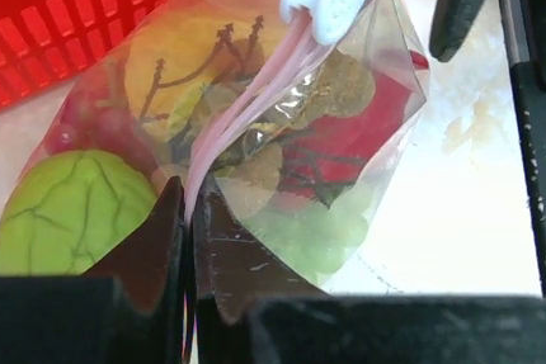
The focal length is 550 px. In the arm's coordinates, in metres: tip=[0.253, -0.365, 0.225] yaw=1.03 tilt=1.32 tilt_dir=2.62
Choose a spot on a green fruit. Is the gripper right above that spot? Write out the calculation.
Green fruit: at (81, 202)
Spot straight below the gripper: (222, 295)
Error right in the image ≈ -0.046 m
Error up in the image ≈ 0.013 m
Image right, in the arm's axes = (cos(yaw), sin(yaw)) = (cos(1.03), sin(1.03)) = (0.515, 0.857)
Image up, in the arm's axes = (-sin(yaw), cos(yaw)) = (-0.857, 0.515)
Move = error right × image right + error up × image up = -0.046 × (0.515, 0.857) + 0.013 × (-0.857, 0.515) = (-0.035, -0.033) m
Target = tip + move = (0.253, -0.365) + (-0.035, -0.033) = (0.218, -0.398) m
Distance to move = √((-0.035)² + (-0.033)²) = 0.048 m
Lined up (within 0.02 m)? 0.048 ≥ 0.02, so no
